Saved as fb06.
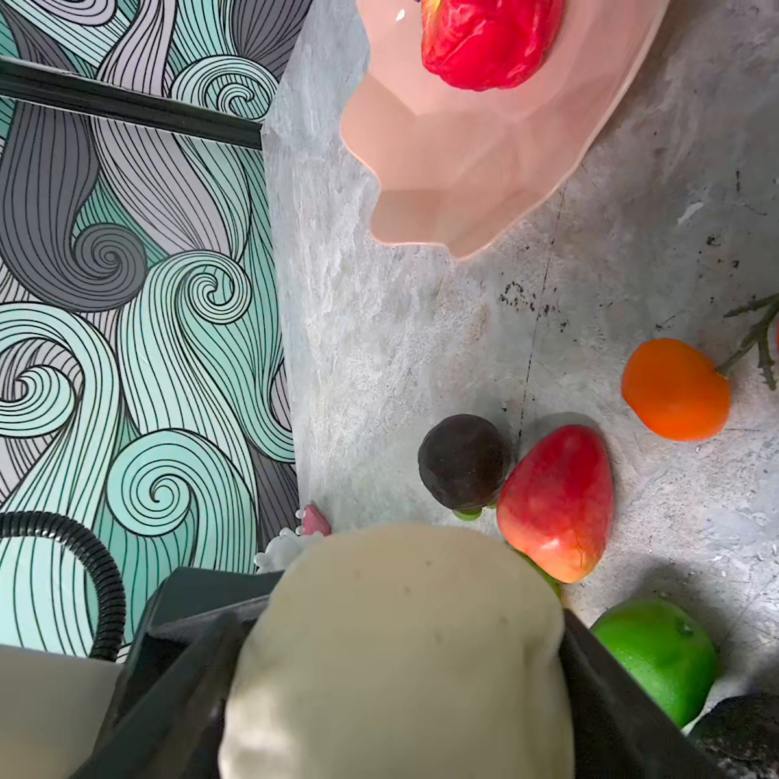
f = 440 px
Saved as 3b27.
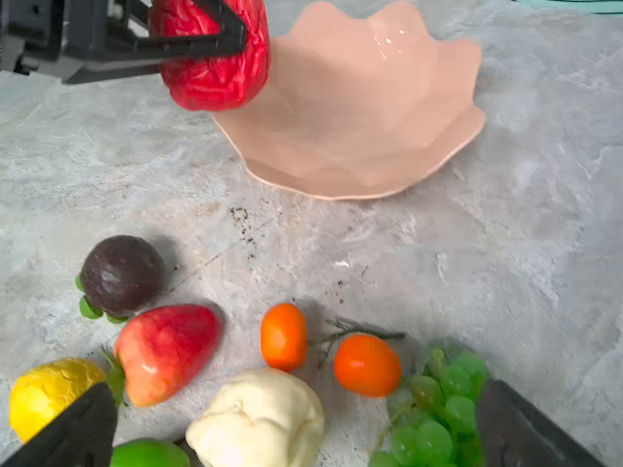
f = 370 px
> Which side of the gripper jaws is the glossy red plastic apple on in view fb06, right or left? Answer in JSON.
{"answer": "right"}
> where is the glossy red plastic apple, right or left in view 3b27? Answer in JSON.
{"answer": "left"}
